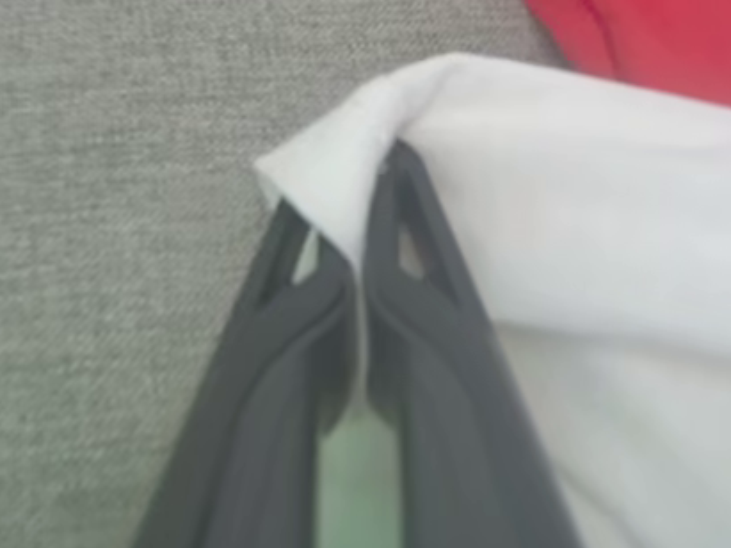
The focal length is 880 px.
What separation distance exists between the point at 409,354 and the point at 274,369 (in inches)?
0.44

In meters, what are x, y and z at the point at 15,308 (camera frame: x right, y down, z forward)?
(-0.046, 0.004, 0.119)

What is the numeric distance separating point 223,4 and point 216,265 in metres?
0.045

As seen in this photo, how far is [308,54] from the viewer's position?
0.138 metres

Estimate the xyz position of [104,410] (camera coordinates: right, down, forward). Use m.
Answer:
(-0.033, 0.017, 0.116)

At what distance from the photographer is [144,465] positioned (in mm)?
115

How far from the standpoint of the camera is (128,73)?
133 mm

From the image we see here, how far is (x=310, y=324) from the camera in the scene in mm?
77

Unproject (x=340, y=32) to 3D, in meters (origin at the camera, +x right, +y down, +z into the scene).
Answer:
(-0.004, -0.040, 0.140)

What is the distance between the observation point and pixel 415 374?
0.073 metres

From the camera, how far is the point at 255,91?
13.4 centimetres

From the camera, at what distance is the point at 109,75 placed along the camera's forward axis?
5.21 inches

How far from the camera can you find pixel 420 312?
0.077 m

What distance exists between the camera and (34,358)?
0.385ft
